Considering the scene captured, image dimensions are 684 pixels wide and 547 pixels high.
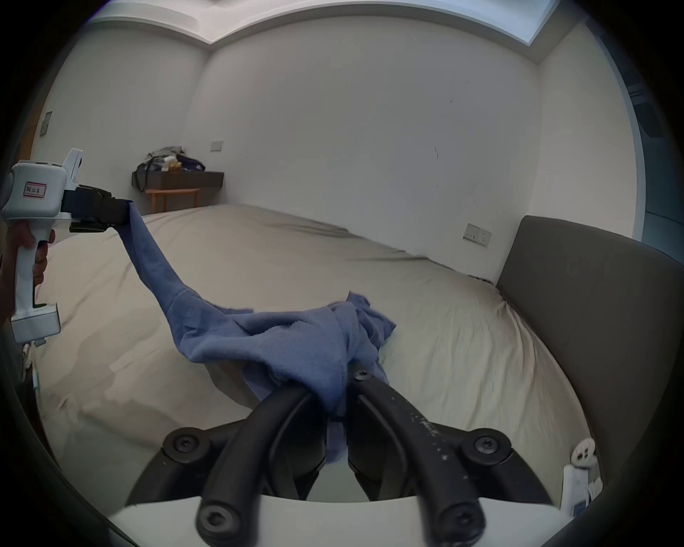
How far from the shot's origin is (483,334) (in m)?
0.51

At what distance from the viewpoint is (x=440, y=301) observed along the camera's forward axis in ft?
2.16

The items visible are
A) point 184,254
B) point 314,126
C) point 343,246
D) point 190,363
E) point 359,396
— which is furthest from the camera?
point 314,126

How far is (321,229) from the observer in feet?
3.78

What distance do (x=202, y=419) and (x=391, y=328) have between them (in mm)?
390

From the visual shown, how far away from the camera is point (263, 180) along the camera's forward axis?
137.1 cm

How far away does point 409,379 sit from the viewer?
1.042 ft

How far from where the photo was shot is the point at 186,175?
3.697ft

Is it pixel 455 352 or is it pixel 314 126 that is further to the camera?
pixel 314 126

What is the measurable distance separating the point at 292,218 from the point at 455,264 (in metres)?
1.10

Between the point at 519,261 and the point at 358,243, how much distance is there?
94.2cm

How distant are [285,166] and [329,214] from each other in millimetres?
494

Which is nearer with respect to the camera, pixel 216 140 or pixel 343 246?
pixel 343 246

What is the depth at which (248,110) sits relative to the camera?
1.20m

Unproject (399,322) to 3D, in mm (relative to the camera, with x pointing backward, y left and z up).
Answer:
(-483, -142, -121)

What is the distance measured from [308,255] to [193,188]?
51.82 inches

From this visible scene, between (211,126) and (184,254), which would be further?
(211,126)

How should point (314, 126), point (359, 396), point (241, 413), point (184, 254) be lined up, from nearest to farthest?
1. point (359, 396)
2. point (241, 413)
3. point (184, 254)
4. point (314, 126)

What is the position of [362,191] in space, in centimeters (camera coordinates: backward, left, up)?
(-119.2, -12.8, 51.5)

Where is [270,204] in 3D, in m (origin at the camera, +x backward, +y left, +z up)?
(-1.421, 0.549, 0.530)

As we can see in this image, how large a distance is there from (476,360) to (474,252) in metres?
0.93

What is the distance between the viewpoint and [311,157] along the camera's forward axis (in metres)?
1.21

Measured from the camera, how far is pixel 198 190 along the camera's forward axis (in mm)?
1185
